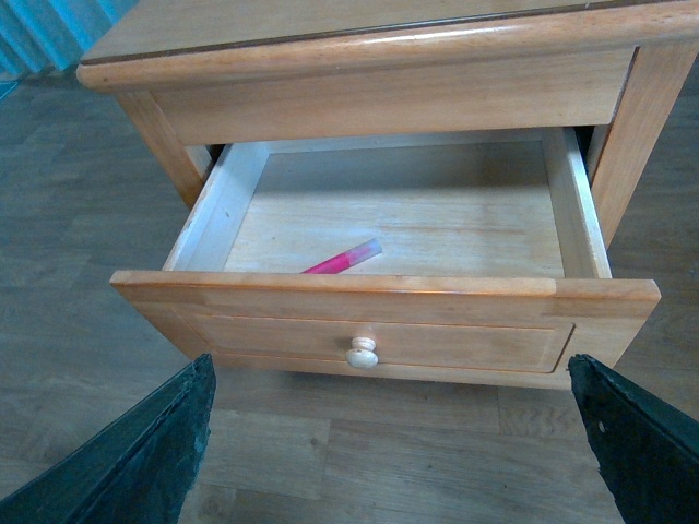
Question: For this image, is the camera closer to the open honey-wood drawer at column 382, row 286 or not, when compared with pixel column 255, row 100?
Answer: Yep.

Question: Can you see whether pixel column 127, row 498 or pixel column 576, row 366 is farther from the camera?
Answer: Pixel column 576, row 366.

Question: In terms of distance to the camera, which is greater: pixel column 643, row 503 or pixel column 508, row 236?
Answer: Pixel column 508, row 236.

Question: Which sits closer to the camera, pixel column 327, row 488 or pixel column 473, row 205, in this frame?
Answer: Pixel column 473, row 205.

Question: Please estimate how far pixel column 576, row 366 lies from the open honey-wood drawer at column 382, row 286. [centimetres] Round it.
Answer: Around 18 cm.

